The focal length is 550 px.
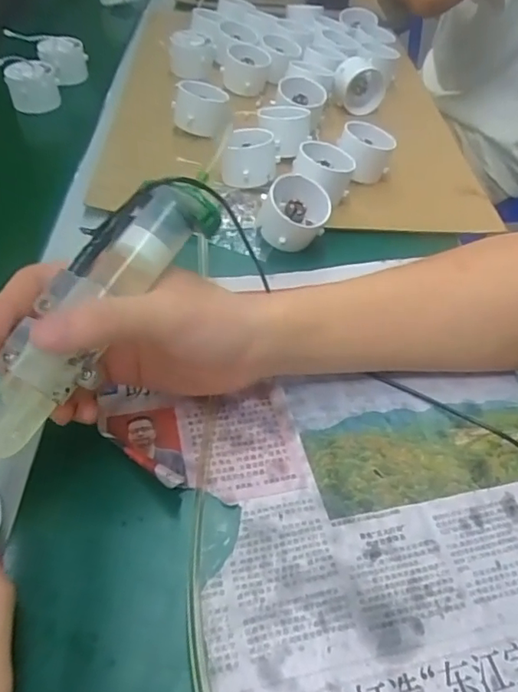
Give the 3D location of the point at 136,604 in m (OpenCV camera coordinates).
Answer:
(-0.057, 0.120, 0.256)

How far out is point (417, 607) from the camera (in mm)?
263

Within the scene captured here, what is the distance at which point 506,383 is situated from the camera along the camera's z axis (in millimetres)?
365

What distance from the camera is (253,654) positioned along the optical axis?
0.795ft

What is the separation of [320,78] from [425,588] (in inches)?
20.05

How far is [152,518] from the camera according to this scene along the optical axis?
284 mm

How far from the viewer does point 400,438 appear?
329 mm

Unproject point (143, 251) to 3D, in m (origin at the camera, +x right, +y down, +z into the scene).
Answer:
(-0.055, -0.045, 0.262)

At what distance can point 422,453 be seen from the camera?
323 millimetres

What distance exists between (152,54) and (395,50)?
30.3 cm

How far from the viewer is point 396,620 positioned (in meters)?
0.26

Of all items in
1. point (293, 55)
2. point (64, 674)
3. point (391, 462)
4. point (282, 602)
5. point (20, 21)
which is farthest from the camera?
point (20, 21)

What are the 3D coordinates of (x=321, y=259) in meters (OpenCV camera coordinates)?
(0.051, -0.070, 0.444)

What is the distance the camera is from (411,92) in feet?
2.29

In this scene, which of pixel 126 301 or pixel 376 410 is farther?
pixel 376 410

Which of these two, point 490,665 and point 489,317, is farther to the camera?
point 489,317

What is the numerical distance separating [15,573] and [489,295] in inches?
11.69

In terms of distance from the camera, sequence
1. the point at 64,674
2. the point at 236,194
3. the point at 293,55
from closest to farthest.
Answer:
1. the point at 64,674
2. the point at 236,194
3. the point at 293,55

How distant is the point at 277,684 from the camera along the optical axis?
9.20 inches

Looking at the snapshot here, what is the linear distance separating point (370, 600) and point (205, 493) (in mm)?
98

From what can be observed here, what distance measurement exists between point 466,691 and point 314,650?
0.07 m

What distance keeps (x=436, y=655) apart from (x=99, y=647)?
0.15m

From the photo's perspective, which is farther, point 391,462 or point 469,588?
point 391,462
